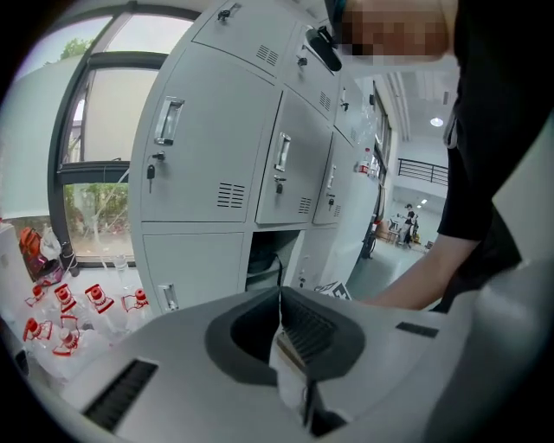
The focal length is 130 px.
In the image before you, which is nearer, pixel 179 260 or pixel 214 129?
pixel 214 129

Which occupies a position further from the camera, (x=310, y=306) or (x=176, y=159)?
(x=176, y=159)

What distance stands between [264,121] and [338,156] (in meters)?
0.41

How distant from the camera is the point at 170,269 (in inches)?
10.63

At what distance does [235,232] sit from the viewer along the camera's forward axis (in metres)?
0.36

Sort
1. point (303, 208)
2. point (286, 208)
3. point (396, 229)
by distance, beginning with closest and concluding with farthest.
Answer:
point (286, 208), point (303, 208), point (396, 229)

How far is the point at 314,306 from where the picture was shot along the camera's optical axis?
7.2 centimetres

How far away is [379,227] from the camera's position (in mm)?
3341

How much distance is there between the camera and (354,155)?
672 millimetres

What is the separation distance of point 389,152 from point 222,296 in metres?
6.12

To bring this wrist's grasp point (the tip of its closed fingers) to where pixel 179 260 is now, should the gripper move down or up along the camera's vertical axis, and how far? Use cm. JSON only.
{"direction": "down", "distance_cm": 4.7}

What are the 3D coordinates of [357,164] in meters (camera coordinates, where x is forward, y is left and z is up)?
(0.751, -0.522, 0.376)

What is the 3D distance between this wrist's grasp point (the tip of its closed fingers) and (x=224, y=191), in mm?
280

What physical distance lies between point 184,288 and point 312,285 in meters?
0.75

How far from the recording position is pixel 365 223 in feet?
3.24

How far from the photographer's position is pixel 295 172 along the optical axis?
0.42 metres

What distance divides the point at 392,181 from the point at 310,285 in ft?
17.19

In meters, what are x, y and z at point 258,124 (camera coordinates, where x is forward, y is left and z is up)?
(0.305, 0.054, 0.265)

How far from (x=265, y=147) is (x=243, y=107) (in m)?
0.12

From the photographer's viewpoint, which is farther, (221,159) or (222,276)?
(222,276)

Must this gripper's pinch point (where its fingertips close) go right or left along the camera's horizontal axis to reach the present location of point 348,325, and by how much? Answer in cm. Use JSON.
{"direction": "right", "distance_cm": 2.7}

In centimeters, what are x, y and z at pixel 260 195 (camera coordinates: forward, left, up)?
(37.5, 5.1, 7.7)

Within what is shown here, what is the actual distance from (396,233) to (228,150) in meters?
4.60

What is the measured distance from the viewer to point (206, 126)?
236mm

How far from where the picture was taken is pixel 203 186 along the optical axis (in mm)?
278

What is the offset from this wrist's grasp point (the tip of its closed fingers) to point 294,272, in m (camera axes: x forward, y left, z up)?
(0.510, -0.073, -0.199)

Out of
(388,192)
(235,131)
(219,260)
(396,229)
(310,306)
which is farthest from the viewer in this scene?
(388,192)
